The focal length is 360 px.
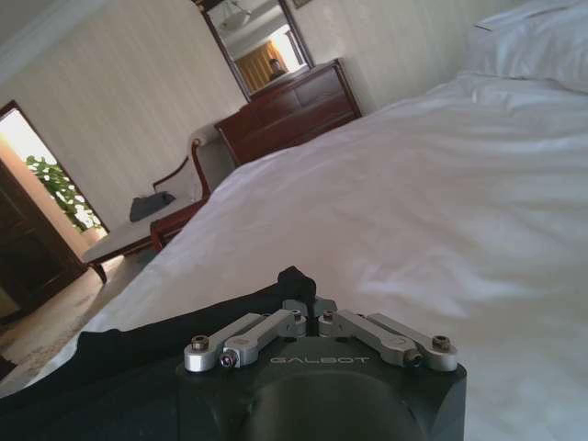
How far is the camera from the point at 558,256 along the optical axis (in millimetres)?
329

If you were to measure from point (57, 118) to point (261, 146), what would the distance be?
239.2cm

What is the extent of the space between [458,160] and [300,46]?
284.7 centimetres

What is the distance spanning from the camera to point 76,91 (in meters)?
3.650

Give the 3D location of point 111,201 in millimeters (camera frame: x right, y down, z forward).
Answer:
(-2049, -255, 4134)

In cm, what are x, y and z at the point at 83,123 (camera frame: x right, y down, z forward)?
(-218.4, -106.1, 378.6)

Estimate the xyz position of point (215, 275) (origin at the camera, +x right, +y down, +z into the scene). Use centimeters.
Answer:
(-13.5, 9.4, 65.7)

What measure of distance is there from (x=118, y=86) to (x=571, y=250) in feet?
13.186

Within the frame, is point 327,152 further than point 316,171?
Yes

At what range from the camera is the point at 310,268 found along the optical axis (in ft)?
1.718

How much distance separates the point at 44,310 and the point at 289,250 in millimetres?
4270

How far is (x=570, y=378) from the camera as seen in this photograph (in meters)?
0.231

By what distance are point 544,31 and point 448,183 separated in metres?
0.436

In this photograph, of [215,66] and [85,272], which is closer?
[215,66]

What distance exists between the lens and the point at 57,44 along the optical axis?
3.478 m

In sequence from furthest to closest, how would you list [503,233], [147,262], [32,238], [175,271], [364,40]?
1. [32,238]
2. [147,262]
3. [364,40]
4. [175,271]
5. [503,233]

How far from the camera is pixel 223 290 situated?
0.584 m

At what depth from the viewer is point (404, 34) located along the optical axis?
2.924 meters

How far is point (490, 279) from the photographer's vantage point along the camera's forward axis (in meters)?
0.343

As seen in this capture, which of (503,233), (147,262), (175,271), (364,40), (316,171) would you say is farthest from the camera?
(147,262)

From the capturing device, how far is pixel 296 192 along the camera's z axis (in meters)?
0.876

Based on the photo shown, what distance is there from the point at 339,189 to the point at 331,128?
2283 mm

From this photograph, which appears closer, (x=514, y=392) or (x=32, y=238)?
(x=514, y=392)
